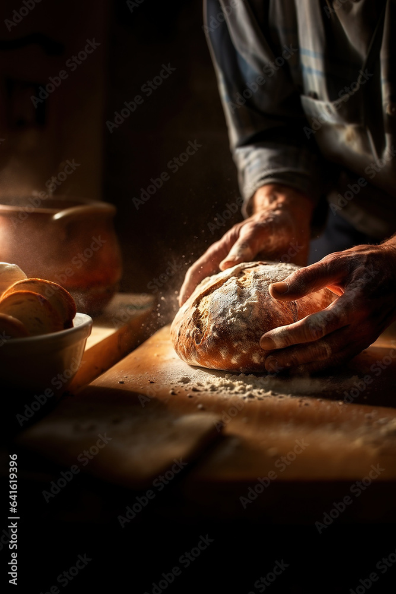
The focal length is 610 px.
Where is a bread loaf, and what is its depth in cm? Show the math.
Position in the image: (237, 316)
Edge pixels: (174, 348), (326, 289)
Size in the image = √((326 − 174)² + (348 − 289)²) = 163 px
Physical size ≈ 21.0 cm
Depth = focal length × physical size ÷ size in the image = 610 × 21.0 ÷ 163 = 78.6 cm
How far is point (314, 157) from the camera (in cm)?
110.2
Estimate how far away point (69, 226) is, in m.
0.938
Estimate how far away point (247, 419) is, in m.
0.676
